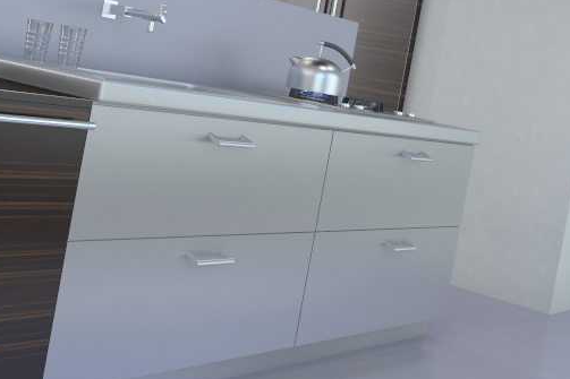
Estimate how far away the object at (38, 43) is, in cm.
283.9
